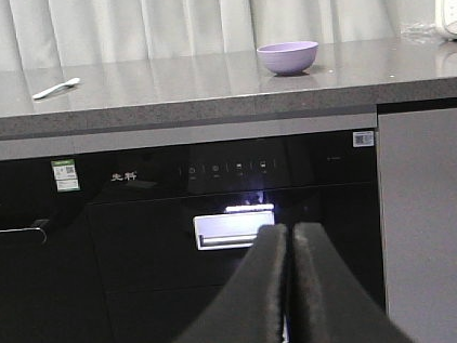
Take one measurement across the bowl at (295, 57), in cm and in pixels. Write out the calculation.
Actual span ≈ 11.0 cm
Endpoints: (262, 60), (315, 56)
Span in pixels = √((315 − 262)² + (60 − 56)²) = 53 px
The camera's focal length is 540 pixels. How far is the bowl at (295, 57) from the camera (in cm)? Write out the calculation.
Depth = focal length × actual span ÷ span in pixels = 540 × 11.0 ÷ 53 = 112.1 cm
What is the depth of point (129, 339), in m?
1.172
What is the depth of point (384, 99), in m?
0.984
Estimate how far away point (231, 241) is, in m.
1.098
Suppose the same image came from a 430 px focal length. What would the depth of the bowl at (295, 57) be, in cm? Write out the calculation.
Depth = focal length × actual span ÷ span in pixels = 430 × 11.0 ÷ 53 = 89.2 cm
